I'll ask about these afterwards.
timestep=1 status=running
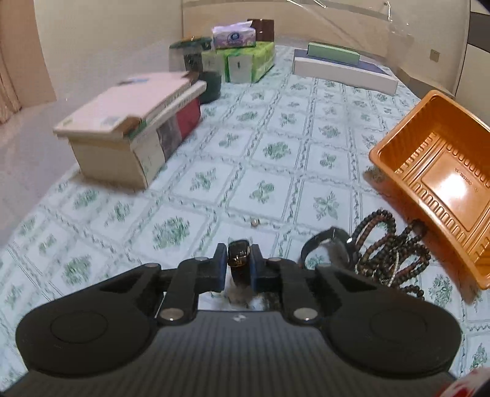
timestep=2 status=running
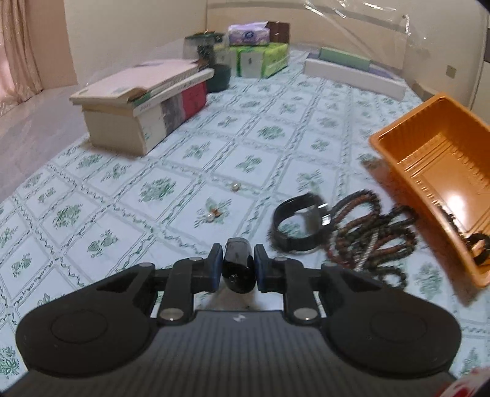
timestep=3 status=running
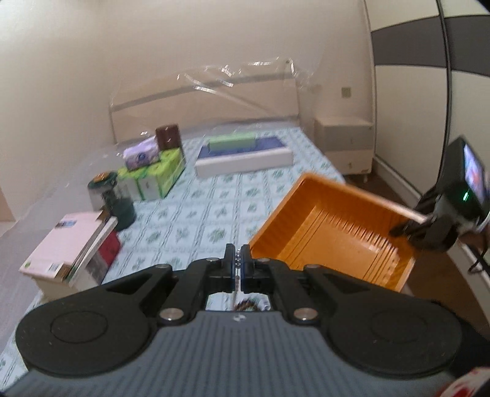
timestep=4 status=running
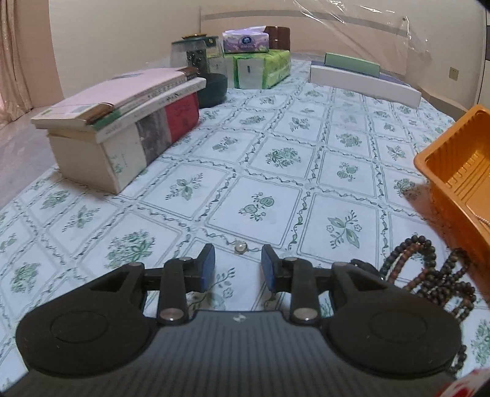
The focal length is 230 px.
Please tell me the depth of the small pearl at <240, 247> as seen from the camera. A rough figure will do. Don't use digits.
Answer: one hundred eighty-six millimetres
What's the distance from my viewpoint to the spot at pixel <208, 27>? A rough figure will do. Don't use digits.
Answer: one thousand four hundred sixty-nine millimetres
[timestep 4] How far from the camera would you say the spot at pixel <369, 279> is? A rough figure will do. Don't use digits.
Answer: seventy-four millimetres
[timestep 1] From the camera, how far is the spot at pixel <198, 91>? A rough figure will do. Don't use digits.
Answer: three hundred eighty-nine millimetres
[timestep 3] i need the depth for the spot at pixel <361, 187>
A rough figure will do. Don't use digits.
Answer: one thousand five hundred ninety millimetres
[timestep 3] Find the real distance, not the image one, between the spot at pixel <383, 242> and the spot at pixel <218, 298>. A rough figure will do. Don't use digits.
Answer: three hundred nine millimetres
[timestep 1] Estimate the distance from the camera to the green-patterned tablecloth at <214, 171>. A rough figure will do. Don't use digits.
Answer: three hundred thirty-seven millimetres
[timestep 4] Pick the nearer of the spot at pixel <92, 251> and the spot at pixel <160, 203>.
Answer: the spot at pixel <92, 251>
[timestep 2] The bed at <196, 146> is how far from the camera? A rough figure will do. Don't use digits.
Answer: three hundred fifty-three millimetres
